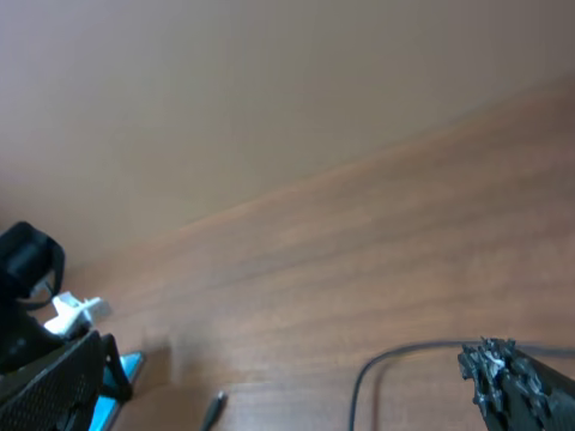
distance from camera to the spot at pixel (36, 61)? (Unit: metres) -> about 0.651 m
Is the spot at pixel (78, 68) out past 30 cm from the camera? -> yes
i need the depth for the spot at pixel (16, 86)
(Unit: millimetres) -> about 691 mm
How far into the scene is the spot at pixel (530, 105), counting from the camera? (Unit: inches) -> about 19.5 in
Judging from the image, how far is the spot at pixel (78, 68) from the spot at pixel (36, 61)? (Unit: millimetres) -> about 76 mm
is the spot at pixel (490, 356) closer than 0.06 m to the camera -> no
